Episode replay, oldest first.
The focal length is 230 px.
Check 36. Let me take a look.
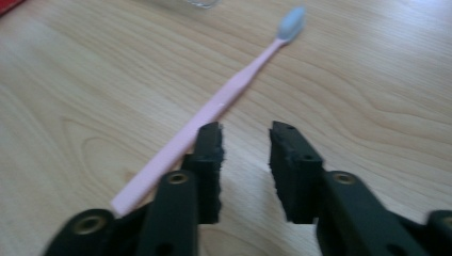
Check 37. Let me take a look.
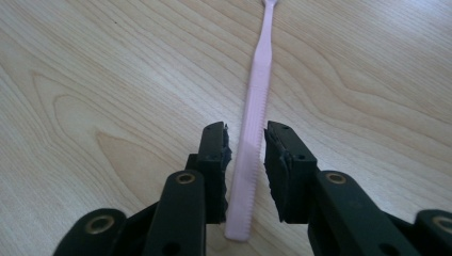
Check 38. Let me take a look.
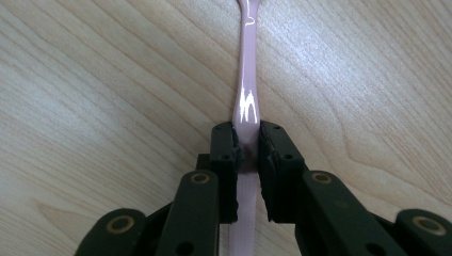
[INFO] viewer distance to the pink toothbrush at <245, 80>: 9.9 cm
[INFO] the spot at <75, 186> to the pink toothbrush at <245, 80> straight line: 10.1 cm
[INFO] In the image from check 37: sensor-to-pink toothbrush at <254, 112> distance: 14.4 cm
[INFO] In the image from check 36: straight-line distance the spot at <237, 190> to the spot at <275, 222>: 2.6 cm
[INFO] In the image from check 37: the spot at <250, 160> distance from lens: 13.5 cm
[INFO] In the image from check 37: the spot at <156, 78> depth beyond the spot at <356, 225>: 10.5 cm
